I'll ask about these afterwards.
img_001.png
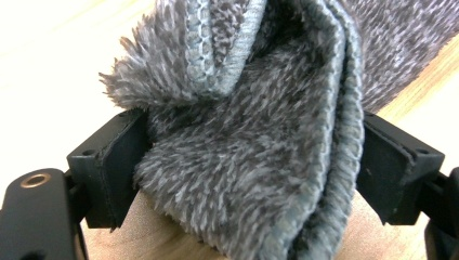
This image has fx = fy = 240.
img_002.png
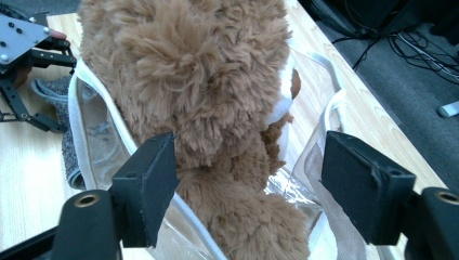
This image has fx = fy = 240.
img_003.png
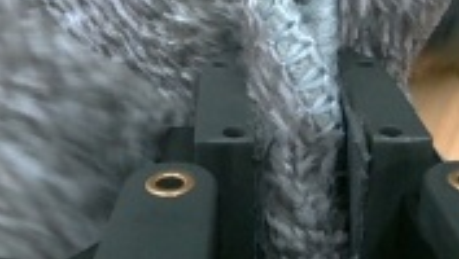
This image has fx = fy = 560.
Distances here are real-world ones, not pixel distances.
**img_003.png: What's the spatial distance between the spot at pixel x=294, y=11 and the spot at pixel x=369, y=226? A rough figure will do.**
Around 4 centimeters

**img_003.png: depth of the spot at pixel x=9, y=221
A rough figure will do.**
Around 11 centimeters

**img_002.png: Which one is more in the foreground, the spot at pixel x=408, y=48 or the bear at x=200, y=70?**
The bear at x=200, y=70

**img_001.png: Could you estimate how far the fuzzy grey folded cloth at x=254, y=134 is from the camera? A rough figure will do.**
Around 7 centimeters

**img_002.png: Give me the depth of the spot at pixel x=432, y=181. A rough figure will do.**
Around 37 centimeters

